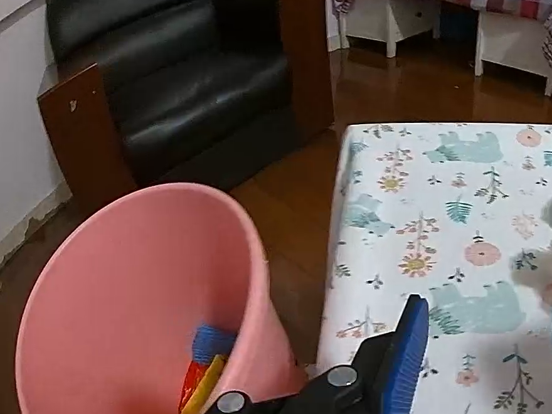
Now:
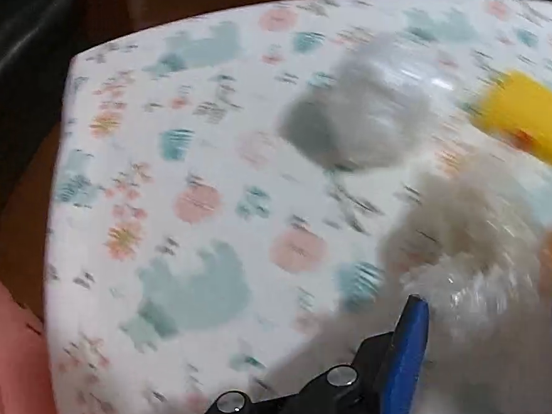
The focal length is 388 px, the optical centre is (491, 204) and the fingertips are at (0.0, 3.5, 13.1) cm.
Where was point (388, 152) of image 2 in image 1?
out of view
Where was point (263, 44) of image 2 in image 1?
[519, 154]
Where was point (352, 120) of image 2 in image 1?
out of view
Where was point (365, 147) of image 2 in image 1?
out of view
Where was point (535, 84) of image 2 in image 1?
out of view
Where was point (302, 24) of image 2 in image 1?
[546, 144]
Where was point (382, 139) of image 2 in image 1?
out of view
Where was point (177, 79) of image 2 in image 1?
[453, 166]
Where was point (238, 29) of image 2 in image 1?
[498, 140]
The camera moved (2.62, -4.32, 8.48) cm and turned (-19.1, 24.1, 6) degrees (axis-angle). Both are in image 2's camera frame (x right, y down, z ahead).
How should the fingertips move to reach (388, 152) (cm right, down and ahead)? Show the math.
Same point in image 1: out of view, so can't triangulate
Estimated depth ≈ 18.2 cm
Right of the camera ≈ -5.0 cm
Down from the camera ≈ -2.5 cm
From the fingertips = (right, down, depth) − fingertips = (-5.0, -2.5, 18.2) − (0.0, 3.5, 13.1) = (-5.0, -6.0, 5.1) cm
Between the fingers? no
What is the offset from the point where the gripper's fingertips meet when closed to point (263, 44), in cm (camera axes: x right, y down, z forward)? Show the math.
Same point in image 1: (519, 154)
Lens distortion: too large to triangulate
Estimated depth ≈ 20.3 cm
Right of the camera ≈ -14.7 cm
Down from the camera ≈ -10.4 cm
From the fingertips = (right, down, depth) − fingertips = (-14.7, -10.4, 20.3) − (0.0, 3.5, 13.1) = (-14.7, -13.9, 7.2) cm
Between the fingers? no
